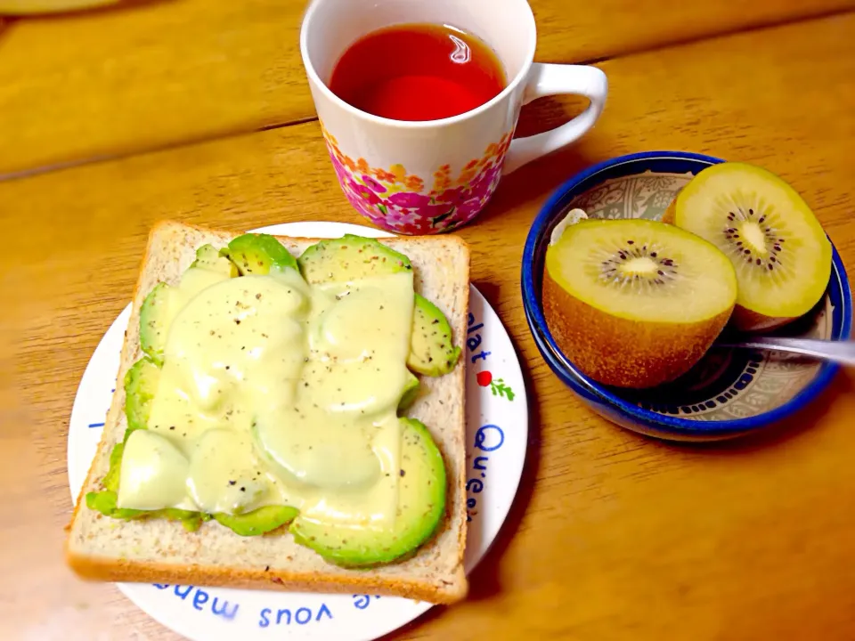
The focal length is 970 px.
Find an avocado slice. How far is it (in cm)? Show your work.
Position in the image: (407, 518)
Edge pixels: (329, 561), (443, 461)
Apparent size = √((443 - 329)² + (561 - 461)²) = 152 px
Physical size ≈ 4.7 cm
Depth = focal length × physical size / apparent size = 970 × 4.7 / 152 = 30.0 cm
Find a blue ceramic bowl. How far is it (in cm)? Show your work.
Position in the image: (722, 370)
Edge pixels: (557, 191), (778, 418)
Apparent size = √((778 - 557)² + (418 - 191)²) = 317 px
Physical size ≈ 10.8 cm
Depth = focal length × physical size / apparent size = 970 × 10.8 / 317 = 33.0 cm
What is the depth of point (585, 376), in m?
0.317
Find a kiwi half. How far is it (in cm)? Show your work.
Position in the image: (635, 298)
Edge pixels: (542, 291), (733, 307)
Apparent size = √((733 - 542)² + (307 - 291)²) = 192 px
Physical size ≈ 6.1 cm
Depth = focal length × physical size / apparent size = 970 × 6.1 / 192 = 30.8 cm
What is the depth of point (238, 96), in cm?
41.2
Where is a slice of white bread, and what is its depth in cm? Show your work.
Position in the image: (280, 549)
Edge pixels: (80, 574), (461, 361)
Apparent size = √((461 - 80)² + (574 - 361)²) = 436 px
Physical size ≈ 14.1 cm
Depth = focal length × physical size / apparent size = 970 × 14.1 / 436 = 31.4 cm
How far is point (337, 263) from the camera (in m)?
0.337
